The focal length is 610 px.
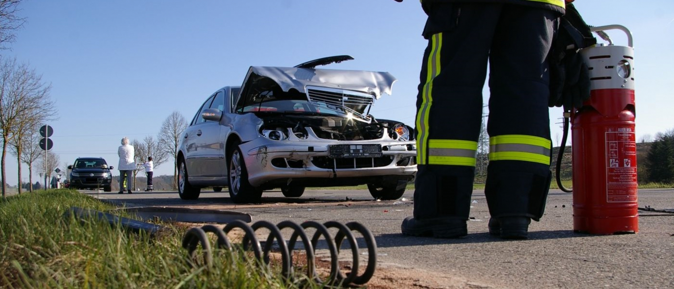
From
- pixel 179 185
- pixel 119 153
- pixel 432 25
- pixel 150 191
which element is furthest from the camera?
pixel 150 191

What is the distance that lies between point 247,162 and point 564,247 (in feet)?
14.9

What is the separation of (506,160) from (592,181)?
685mm

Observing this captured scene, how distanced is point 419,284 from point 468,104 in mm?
1561

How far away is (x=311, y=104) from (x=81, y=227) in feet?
18.8

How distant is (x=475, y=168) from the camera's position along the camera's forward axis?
3.72m

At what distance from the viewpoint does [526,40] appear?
355 centimetres

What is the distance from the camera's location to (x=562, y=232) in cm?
391

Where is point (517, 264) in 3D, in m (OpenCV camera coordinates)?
(0.79, 0.52, 2.67)

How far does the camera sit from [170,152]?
194 feet

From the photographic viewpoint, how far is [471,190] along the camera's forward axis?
347 centimetres

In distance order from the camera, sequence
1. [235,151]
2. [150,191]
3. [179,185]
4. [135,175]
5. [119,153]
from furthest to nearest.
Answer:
[135,175] > [150,191] > [119,153] > [179,185] > [235,151]

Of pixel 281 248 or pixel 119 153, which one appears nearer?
pixel 281 248

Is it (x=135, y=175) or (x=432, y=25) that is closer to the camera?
(x=432, y=25)

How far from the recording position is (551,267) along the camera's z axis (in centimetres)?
260

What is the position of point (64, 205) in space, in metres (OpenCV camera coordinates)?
(-1.83, 0.41, 4.12)

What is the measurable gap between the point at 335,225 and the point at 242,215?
220cm

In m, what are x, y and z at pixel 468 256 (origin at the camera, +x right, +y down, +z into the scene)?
(0.61, 0.52, 2.86)

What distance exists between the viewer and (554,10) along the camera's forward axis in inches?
142

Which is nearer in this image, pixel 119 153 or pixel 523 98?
pixel 523 98

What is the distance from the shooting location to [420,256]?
2.87 m

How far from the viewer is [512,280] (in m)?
2.34

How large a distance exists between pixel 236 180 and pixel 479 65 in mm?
4707
